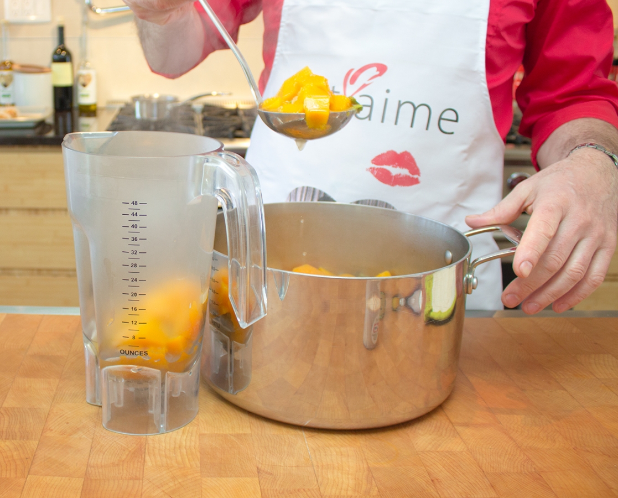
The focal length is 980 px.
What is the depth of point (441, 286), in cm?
98.5
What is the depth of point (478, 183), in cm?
146.4
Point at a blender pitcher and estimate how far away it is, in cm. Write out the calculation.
Position in the image: (156, 264)
Endpoints: (144, 432), (166, 133)
Apparent size = √((166 − 144)² + (432 − 133)²) = 300 px
Actual size ≈ 28.9 cm
Distance = focal length × actual size ÷ apparent size = 980 × 28.9 ÷ 300 = 94.4 cm
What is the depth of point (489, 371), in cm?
113.2
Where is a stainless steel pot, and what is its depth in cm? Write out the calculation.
Position in the image: (347, 318)
Endpoints: (204, 377), (518, 242)
Apparent size = √((518 − 204)² + (377 − 242)²) = 342 px
Actual size ≈ 34.7 cm
Distance = focal length × actual size ÷ apparent size = 980 × 34.7 ÷ 342 = 99.4 cm
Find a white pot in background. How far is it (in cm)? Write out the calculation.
Position in the image: (32, 86)
Endpoints: (17, 64), (46, 106)
Apparent size = √((46 − 17)² + (106 − 64)²) = 51 px
Actual size ≈ 13.2 cm
Distance = focal length × actual size ÷ apparent size = 980 × 13.2 ÷ 51 = 253.6 cm
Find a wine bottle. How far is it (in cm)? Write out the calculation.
Position in the image: (62, 74)
Endpoints: (61, 20), (63, 110)
Apparent size = √((63 − 61)² + (110 − 20)²) = 90 px
Actual size ≈ 22.8 cm
Distance = focal length × actual size ÷ apparent size = 980 × 22.8 ÷ 90 = 248.3 cm
